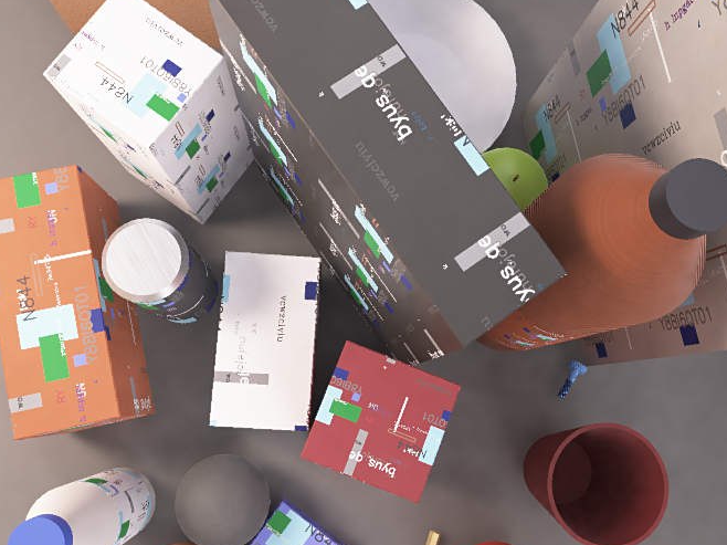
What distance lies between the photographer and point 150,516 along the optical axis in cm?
54.6

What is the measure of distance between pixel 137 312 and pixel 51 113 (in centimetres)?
17.9

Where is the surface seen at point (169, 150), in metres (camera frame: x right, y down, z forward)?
(-0.116, -0.072, 0.437)

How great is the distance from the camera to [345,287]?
1.861 ft

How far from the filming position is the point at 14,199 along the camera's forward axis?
487mm

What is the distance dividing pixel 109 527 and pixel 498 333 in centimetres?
28.2

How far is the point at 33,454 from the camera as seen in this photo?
553 mm

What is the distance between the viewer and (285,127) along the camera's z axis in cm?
37.2

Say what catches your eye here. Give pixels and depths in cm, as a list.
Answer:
- cup (599,483): 55.3 cm
- box (266,342): 50.0 cm

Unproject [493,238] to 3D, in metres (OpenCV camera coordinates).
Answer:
(0.057, -0.015, 0.320)

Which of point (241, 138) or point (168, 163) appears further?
point (241, 138)

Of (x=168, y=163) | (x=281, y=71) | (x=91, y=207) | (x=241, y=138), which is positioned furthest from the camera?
(x=241, y=138)

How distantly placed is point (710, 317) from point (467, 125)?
0.282m

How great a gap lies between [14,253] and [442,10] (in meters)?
0.386

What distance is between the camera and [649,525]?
469 mm

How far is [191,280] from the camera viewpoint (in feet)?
1.548

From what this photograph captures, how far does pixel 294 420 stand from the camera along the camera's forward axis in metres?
0.492

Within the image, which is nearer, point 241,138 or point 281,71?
point 281,71
